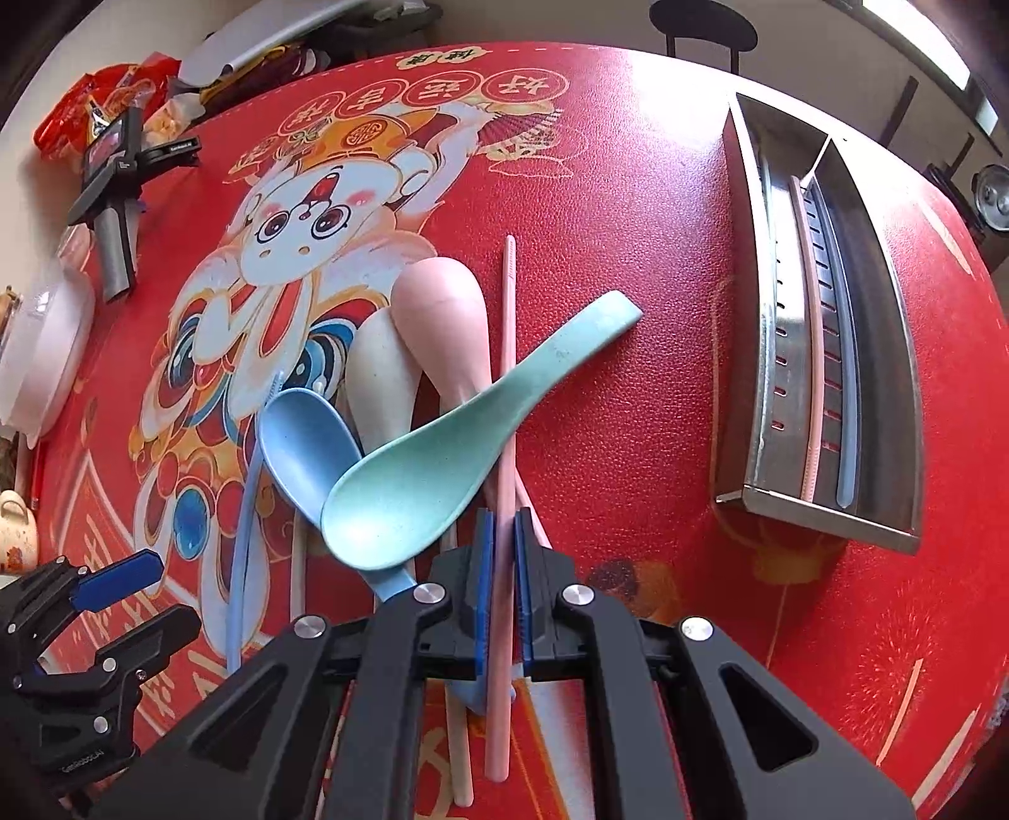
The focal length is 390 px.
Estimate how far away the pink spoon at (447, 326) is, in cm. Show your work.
Actual size ≈ 3.5 cm
Edges: (409, 350), (485, 303)
Apparent size = sqrt((485 - 409)^2 + (350 - 303)^2) = 89 px
Depth = focal length * actual size / apparent size = 390 * 3.5 / 89 = 15.3 cm
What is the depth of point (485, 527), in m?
0.11
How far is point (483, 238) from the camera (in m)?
0.18
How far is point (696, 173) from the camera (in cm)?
18.4
